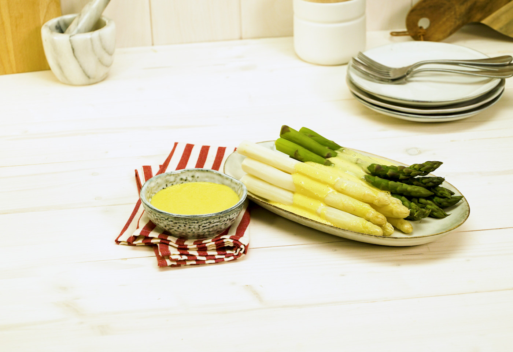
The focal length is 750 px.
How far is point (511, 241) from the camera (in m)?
0.921
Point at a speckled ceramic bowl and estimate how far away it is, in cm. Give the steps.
Pixel: (192, 221)
Edge pixels: (140, 200), (241, 206)
Size in the image = √((241 - 140)² + (206 - 200)²) = 101 px
Real size ≈ 12.0 cm
Depth = focal length · real size / size in the image = 750 · 12.0 / 101 = 89.1 cm
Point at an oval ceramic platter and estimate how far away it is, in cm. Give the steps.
Pixel: (396, 239)
Edge pixels: (225, 173), (451, 231)
Size in the image = √((451 - 225)² + (231 - 173)²) = 233 px
Real size ≈ 27.8 cm
Depth = focal length · real size / size in the image = 750 · 27.8 / 233 = 89.5 cm
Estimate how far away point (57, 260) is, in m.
0.913
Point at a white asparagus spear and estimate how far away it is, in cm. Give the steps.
Pixel: (311, 172)
Edge pixels: (239, 146), (388, 203)
Size in the image = √((388 - 239)² + (203 - 146)²) = 160 px
Real size ≈ 19.9 cm
Depth = focal length · real size / size in the image = 750 · 19.9 / 160 = 93.3 cm
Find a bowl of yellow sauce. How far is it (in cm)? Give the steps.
Pixel: (193, 202)
Edge pixels: (141, 201), (243, 202)
Size in the image = √((243 - 141)² + (202 - 201)²) = 102 px
Real size ≈ 12.4 cm
Depth = focal length · real size / size in the image = 750 · 12.4 / 102 = 91.2 cm
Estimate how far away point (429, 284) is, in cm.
86.4
